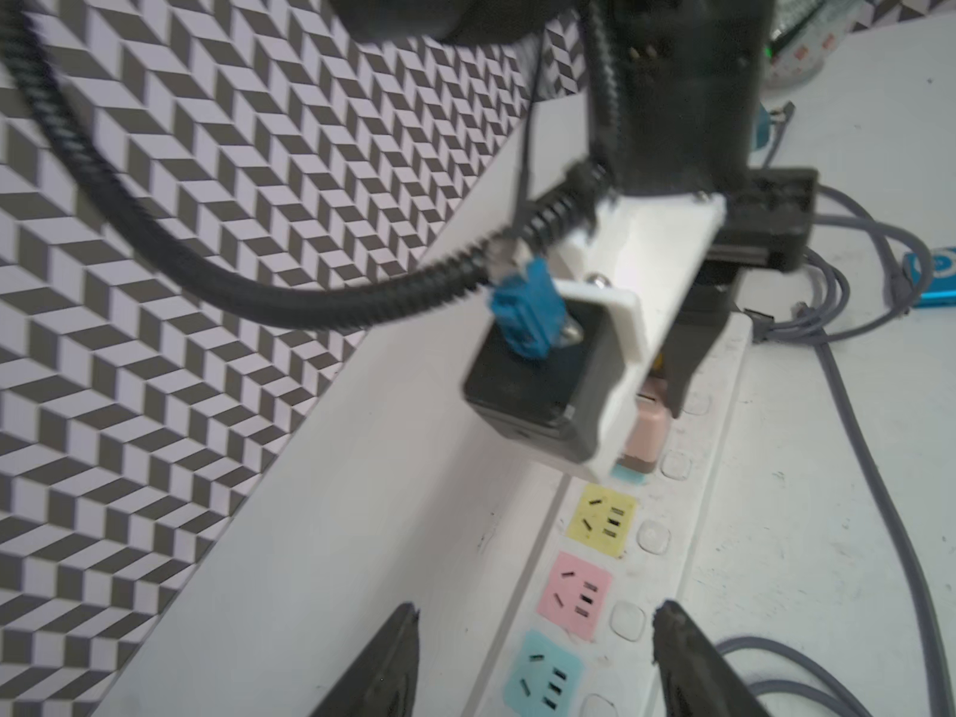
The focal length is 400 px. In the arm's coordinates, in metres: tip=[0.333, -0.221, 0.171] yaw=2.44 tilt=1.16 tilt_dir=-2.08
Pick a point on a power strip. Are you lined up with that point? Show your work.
Power strip: pixel (584, 668)
Going straight down, the gripper lands at: (647, 668)
Error right in the image ≈ -0.029 m
Error up in the image ≈ 0.000 m
Image right, in the arm's axes = (cos(yaw), sin(yaw)) = (cos(2.44), sin(2.44)) = (-0.764, 0.645)
Image up, in the arm's axes = (-sin(yaw), cos(yaw)) = (-0.645, -0.764)
Move = error right × image right + error up × image up = -0.029 × (-0.764, 0.645) + 0.000 × (-0.645, -0.764) = (0.022, -0.019) m
Target = tip + move = (0.333, -0.221) + (0.022, -0.019) = (0.355, -0.240) m
Distance to move = √(0.022² + (-0.019)²) = 0.029 m
Lined up (within 0.02 m)? 0.029 ≥ 0.02, so no
